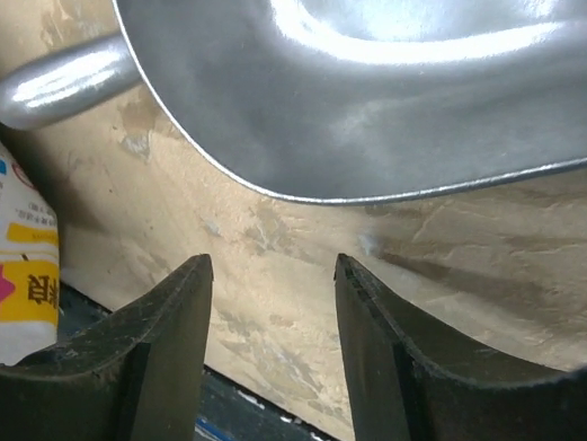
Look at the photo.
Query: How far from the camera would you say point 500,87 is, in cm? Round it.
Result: 10 cm
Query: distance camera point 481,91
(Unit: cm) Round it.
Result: 10 cm
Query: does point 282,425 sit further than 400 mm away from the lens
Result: no
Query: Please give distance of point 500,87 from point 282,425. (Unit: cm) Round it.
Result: 21 cm
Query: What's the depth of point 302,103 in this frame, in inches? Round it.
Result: 5 in
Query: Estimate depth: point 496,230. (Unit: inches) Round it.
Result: 5 in
